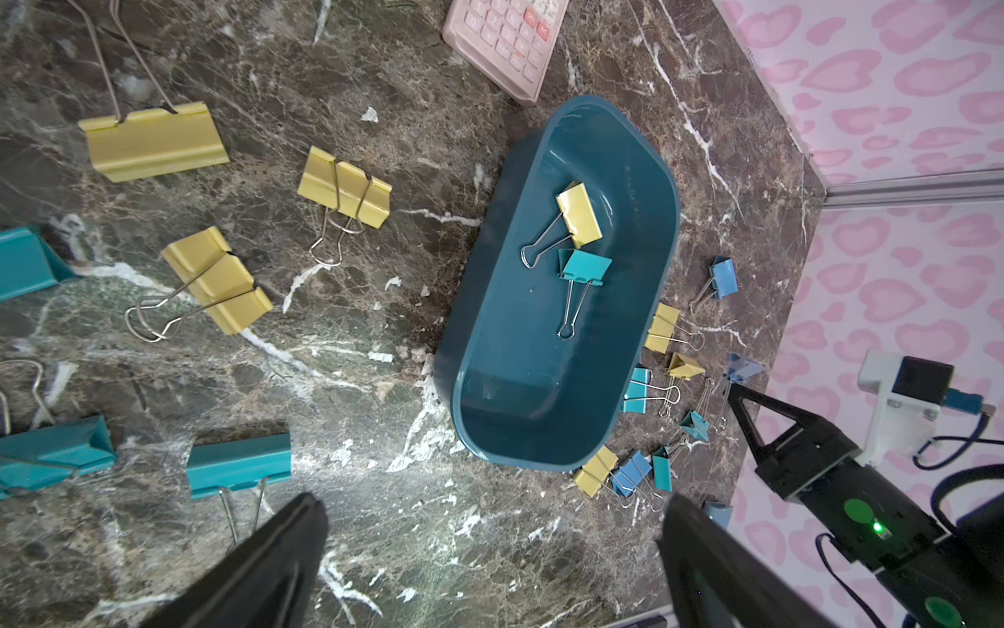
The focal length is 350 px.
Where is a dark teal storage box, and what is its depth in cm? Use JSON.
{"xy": [531, 391], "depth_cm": 32.9}
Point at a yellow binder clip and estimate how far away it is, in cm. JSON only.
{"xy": [217, 280], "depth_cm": 18.6}
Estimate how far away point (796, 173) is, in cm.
54.7
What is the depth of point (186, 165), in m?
0.180
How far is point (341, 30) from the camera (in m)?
0.210
